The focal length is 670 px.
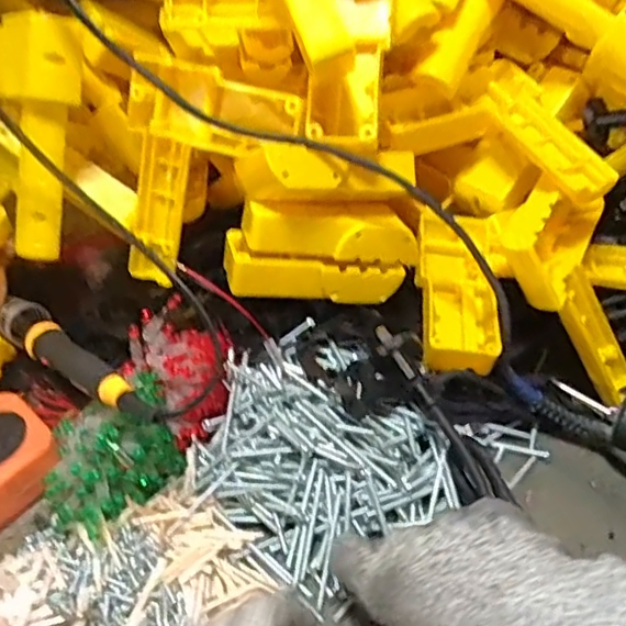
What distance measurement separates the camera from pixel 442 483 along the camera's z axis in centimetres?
39.6

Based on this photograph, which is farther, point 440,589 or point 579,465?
point 579,465

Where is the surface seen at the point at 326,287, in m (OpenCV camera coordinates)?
(0.009, -0.017, 0.439)

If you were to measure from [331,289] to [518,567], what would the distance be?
21.7cm

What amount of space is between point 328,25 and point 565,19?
0.165 m

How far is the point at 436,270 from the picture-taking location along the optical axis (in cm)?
46.1

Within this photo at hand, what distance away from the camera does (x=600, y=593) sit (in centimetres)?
25.4

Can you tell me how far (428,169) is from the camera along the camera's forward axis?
0.514 m

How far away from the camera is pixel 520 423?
16.93 inches

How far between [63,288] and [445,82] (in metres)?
0.298

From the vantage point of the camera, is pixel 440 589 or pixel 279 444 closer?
pixel 440 589

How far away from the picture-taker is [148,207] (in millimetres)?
453

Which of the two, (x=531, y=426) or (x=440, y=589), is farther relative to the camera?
(x=531, y=426)

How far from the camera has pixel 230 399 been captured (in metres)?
0.427

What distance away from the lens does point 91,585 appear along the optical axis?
1.206 feet

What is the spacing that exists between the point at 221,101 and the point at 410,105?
0.436ft

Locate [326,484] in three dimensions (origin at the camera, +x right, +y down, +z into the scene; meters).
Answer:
(0.008, 0.101, 0.394)

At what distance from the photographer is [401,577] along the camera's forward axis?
29.3 cm

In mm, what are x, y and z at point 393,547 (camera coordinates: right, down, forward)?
(37, 108, 308)

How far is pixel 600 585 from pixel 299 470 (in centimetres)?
18.5

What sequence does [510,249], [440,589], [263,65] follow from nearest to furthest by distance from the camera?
[440,589], [510,249], [263,65]

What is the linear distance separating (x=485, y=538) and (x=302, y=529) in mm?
128

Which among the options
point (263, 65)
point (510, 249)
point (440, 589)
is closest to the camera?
point (440, 589)
